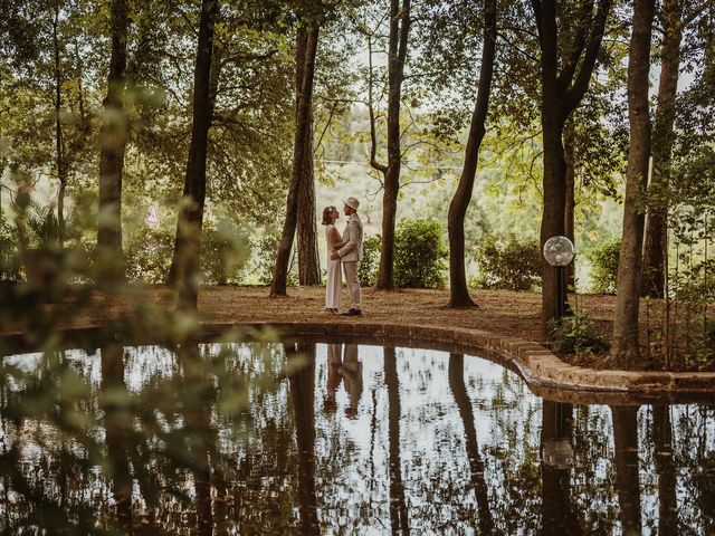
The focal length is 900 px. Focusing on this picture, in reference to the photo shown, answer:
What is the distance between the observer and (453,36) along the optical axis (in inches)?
567

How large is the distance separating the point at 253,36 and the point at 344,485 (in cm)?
1655

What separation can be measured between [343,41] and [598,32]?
13.8 metres

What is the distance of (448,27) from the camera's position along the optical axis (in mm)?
15680

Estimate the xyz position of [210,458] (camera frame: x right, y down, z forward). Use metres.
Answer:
(-0.98, 1.27, 5.96)

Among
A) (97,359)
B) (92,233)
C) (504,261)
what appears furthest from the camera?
(504,261)

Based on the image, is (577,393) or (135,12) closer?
(577,393)

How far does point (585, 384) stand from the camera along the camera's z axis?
885cm

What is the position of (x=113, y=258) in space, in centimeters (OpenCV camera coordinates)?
(-39, -2, 143)

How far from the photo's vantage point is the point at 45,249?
142 cm

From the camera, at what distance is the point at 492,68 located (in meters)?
15.6

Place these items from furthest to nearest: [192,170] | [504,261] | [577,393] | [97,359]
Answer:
[504,261] → [192,170] → [97,359] → [577,393]

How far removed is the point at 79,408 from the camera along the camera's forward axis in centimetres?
155

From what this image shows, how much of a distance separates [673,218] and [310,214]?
50.3 ft

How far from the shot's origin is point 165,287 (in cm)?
169

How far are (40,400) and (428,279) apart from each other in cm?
2085

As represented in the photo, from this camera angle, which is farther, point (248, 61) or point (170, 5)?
point (248, 61)

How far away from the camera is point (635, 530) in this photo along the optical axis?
4.58m

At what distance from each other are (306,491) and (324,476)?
14.0 inches

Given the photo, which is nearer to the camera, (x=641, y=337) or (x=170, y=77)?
(x=641, y=337)

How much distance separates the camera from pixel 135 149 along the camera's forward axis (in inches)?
1034

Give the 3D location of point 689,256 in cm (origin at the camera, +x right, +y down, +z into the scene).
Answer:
(348, -12, 937)

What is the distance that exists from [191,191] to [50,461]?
320 inches
